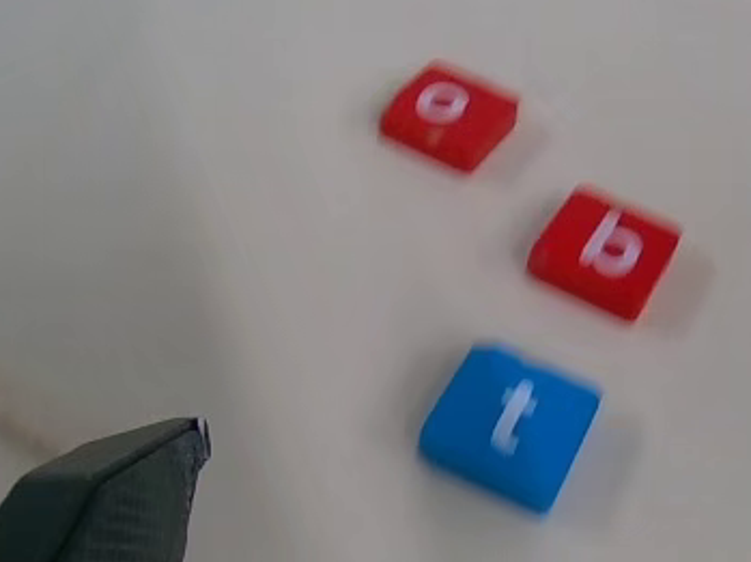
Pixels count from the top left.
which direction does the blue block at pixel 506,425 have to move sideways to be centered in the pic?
Left
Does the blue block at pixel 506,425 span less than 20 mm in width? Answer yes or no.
No
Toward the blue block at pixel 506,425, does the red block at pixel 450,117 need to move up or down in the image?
Down
